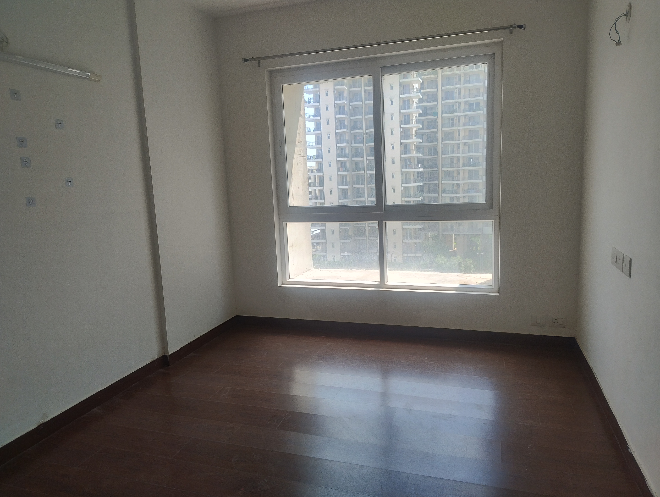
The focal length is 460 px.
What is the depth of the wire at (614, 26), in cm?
228.0
